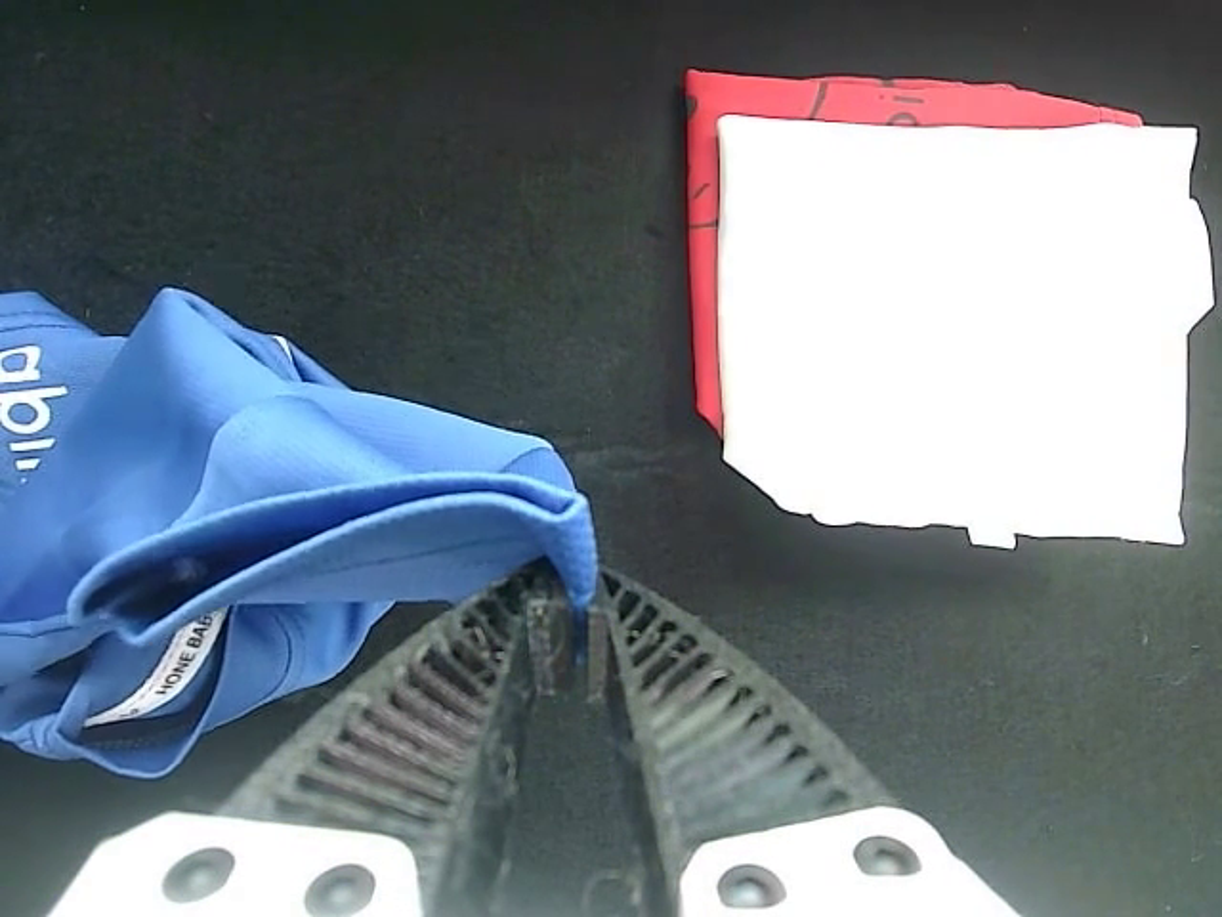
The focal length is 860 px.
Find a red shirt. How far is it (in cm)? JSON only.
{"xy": [705, 230], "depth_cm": 31.3}
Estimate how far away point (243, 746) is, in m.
0.282
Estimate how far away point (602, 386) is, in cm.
31.9
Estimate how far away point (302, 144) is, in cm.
30.9
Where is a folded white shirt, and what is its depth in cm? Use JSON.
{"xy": [955, 325], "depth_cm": 29.7}
